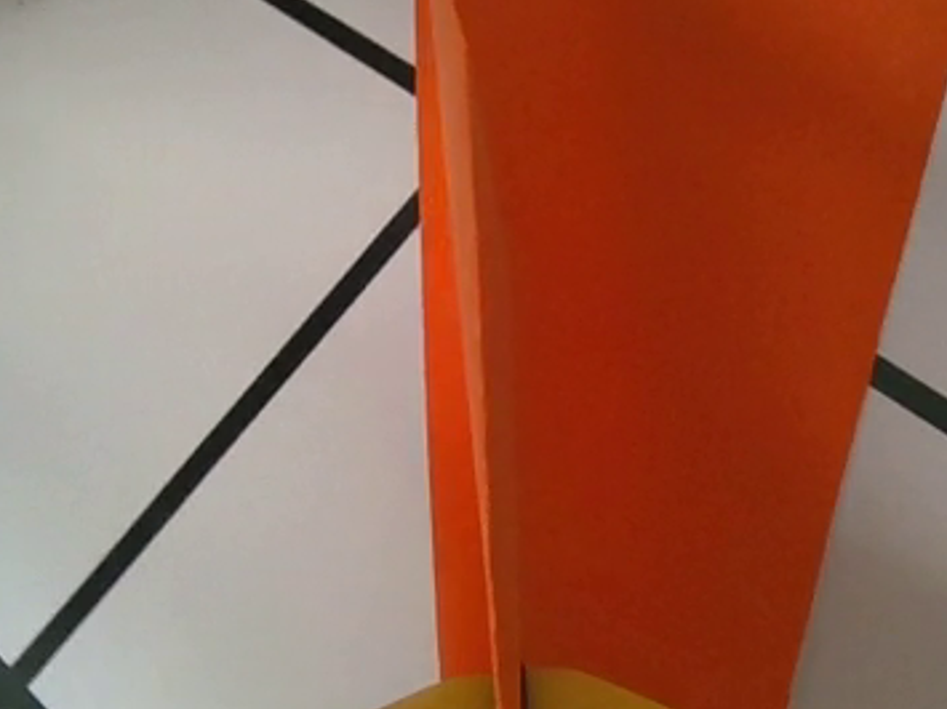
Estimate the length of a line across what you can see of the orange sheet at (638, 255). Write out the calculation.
Real span ≈ 6.3 cm
Endpoints: (425, 260), (900, 250)
Span in the image = √((900 − 425)² + (260 − 250)²) = 475 px
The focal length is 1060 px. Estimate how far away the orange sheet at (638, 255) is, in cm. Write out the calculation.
Distance from the camera = focal length × real span ÷ span in the image = 1060 × 6.3 ÷ 475 = 14.1 cm
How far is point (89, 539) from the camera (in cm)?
14.2
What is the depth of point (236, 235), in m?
0.154
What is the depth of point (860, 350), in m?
0.131
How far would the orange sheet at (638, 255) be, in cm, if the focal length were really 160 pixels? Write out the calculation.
Distance from the camera = focal length × real span ÷ span in the image = 160 × 6.3 ÷ 475 = 2.1 cm
